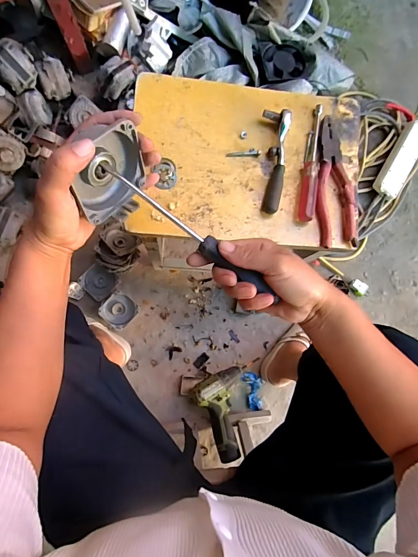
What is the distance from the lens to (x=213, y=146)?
0.46m

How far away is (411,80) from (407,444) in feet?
3.83

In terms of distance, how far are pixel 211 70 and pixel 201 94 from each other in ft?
1.53

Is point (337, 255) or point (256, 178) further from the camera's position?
point (337, 255)

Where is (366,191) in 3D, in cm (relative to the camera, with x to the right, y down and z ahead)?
(46.7, -25.7, 95.6)

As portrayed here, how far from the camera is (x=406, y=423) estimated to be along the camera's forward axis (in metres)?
0.33

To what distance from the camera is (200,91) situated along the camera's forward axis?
47.1cm

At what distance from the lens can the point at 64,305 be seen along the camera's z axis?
34.1 centimetres

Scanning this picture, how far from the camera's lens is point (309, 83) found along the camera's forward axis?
0.84 metres

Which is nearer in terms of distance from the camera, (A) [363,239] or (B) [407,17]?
(A) [363,239]

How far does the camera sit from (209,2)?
2.796 feet

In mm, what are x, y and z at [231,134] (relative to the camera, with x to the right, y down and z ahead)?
(33, -208, 468)

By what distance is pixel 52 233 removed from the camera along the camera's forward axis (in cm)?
29.3

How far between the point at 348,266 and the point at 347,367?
26.47 inches

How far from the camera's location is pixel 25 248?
30.0 centimetres

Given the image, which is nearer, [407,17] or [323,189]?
[323,189]

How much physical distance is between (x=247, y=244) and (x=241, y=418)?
65.9 centimetres

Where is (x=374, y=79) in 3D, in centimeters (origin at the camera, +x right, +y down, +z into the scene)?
(53.5, -64.5, 104.6)

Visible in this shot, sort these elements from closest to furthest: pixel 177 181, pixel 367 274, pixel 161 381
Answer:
pixel 177 181 → pixel 161 381 → pixel 367 274

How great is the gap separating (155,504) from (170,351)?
0.44 meters

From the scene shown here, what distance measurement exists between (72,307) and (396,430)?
0.51m

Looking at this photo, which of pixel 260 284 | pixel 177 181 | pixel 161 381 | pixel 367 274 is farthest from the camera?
pixel 367 274

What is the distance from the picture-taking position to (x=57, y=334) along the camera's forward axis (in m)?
0.34
